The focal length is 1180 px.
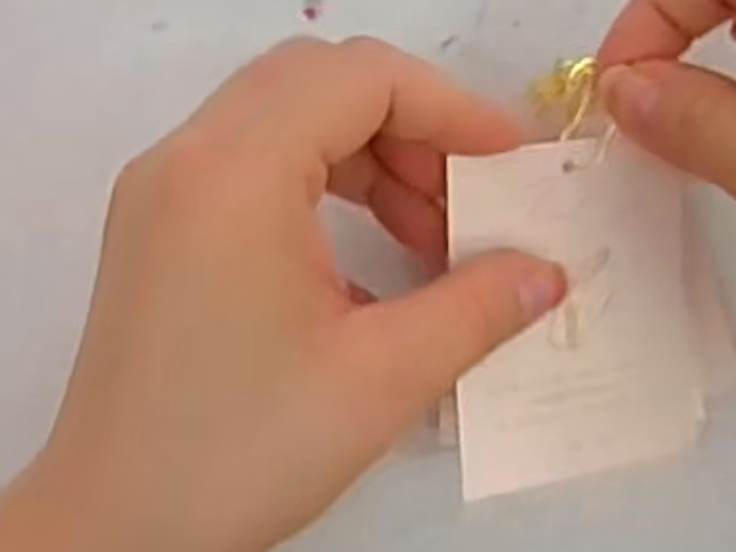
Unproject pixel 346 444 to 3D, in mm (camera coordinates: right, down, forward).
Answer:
(-4, 32, 228)

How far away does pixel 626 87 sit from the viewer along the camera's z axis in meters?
0.255

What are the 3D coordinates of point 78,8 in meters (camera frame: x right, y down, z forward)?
(-0.084, -0.078, 0.336)

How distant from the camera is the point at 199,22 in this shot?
0.334m

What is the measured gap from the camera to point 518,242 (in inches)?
10.48

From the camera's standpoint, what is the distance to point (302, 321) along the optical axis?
221mm

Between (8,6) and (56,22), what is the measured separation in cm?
1.6

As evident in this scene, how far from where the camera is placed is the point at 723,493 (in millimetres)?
300

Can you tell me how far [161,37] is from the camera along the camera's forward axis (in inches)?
13.11

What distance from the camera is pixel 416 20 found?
13.19 inches

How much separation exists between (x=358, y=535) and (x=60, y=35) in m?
0.164

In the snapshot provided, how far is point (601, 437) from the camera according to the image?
0.932 ft

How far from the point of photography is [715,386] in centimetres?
30.5

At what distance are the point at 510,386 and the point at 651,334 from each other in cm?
3.9

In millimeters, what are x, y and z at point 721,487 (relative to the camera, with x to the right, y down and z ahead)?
(88, 52, 300)
